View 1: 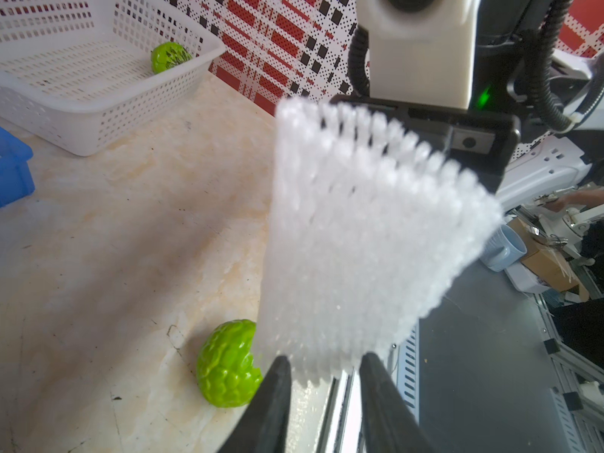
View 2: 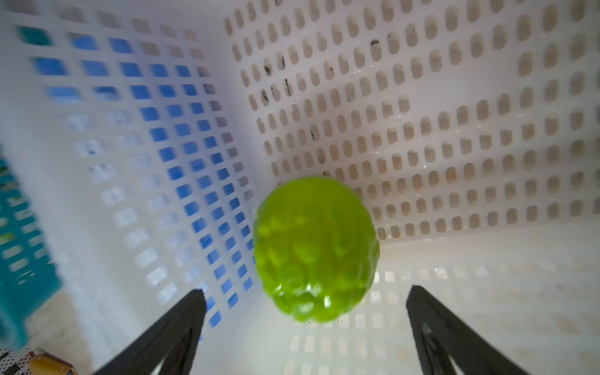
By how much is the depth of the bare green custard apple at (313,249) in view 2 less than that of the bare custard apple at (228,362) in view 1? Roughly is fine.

13 cm.

